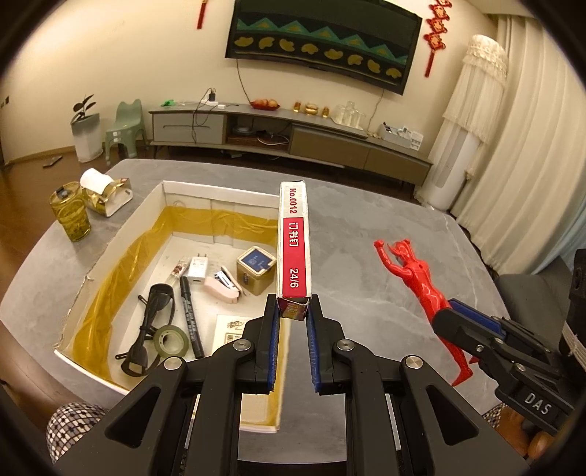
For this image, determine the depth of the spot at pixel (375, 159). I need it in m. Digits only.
1.538
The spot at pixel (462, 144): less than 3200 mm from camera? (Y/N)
Y
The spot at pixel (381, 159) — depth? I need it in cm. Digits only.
153.3
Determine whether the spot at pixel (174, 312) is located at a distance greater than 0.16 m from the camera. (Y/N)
Y
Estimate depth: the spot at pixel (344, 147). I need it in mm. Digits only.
1487
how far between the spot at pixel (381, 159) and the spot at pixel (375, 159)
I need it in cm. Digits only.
4.5
